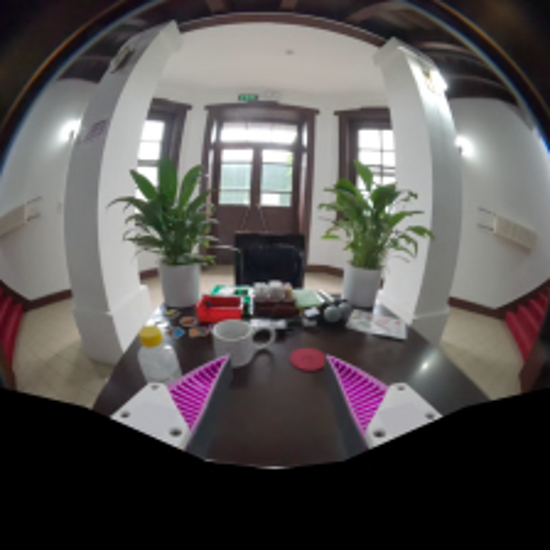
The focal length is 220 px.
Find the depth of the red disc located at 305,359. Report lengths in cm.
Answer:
49.3
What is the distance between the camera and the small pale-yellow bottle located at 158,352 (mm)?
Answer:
279
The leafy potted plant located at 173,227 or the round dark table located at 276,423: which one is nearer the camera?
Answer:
round dark table
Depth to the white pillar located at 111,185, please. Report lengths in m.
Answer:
0.980
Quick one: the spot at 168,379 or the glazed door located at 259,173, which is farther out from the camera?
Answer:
glazed door located at 259,173
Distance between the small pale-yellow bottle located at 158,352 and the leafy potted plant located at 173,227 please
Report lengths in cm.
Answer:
41.1
